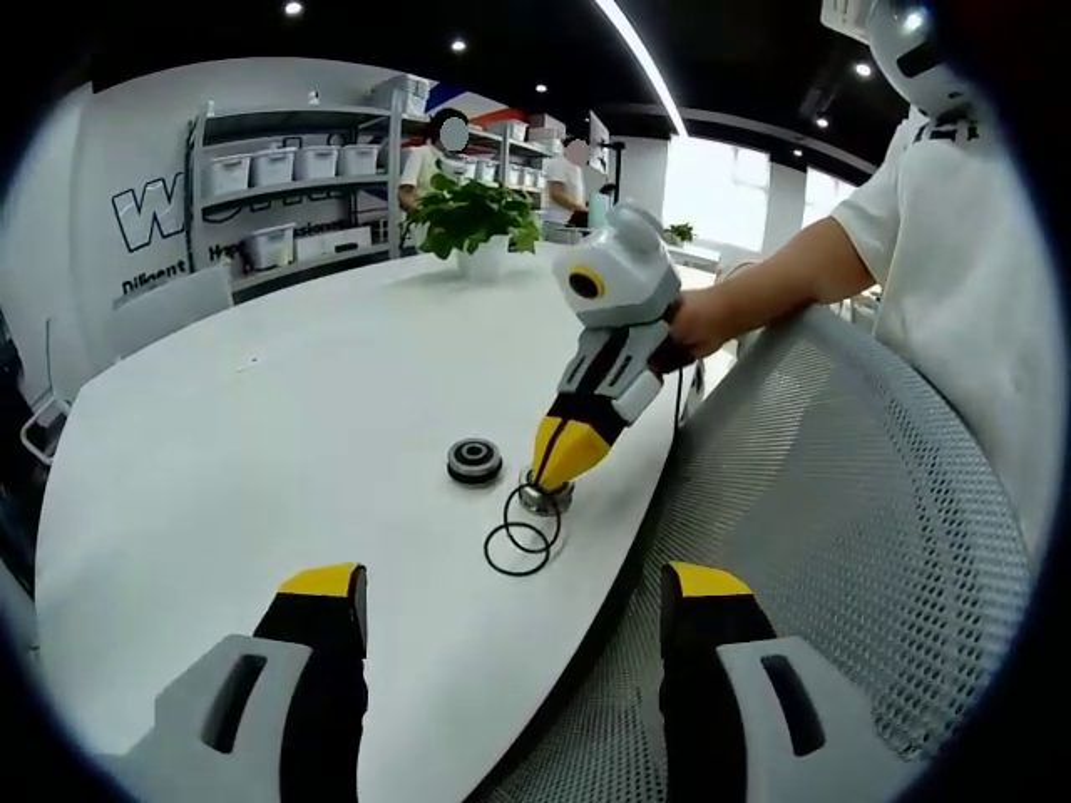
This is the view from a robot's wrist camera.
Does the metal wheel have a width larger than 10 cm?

No.

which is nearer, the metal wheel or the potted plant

metal wheel

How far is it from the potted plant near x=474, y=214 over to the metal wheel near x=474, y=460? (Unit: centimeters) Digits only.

76.2

